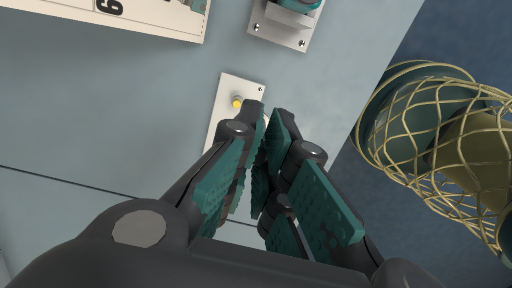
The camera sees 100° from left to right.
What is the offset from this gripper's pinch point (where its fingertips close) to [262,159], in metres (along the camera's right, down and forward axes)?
(0.003, 0.004, -0.005)

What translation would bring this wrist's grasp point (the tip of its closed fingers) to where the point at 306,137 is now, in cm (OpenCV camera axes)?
(8.8, -1.6, 24.6)

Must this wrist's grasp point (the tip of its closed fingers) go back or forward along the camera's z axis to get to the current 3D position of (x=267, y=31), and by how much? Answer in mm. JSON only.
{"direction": "forward", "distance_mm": 168}

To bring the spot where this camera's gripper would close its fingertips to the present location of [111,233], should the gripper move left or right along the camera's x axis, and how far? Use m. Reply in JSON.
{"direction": "left", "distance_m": 0.023}

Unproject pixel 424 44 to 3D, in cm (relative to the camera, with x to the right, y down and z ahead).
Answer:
(80.2, -47.4, 102.6)

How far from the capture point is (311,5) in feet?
0.594

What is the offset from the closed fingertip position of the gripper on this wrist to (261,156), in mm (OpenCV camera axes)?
(3, 2, -6)

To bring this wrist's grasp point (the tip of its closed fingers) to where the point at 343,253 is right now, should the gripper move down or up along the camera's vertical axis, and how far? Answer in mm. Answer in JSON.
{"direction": "down", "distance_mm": 24}

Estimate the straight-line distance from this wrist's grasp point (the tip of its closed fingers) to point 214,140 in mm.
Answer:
47

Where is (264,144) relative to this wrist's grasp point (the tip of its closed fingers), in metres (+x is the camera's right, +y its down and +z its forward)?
(0.004, -0.004, -0.002)

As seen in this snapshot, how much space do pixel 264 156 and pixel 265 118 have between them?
53mm

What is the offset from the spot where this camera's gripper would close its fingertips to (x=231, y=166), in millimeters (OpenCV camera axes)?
(-8, 2, -62)

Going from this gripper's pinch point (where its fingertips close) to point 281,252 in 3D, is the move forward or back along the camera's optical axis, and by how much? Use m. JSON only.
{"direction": "back", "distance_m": 0.042}

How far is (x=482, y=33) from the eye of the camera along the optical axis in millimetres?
1001

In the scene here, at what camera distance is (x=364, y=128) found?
3.379 ft

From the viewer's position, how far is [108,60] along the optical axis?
0.323 meters

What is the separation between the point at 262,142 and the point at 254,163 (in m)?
0.013

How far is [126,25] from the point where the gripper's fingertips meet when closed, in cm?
19.5

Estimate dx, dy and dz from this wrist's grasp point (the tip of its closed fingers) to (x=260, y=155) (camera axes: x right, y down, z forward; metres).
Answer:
(0.002, 0.002, -0.007)
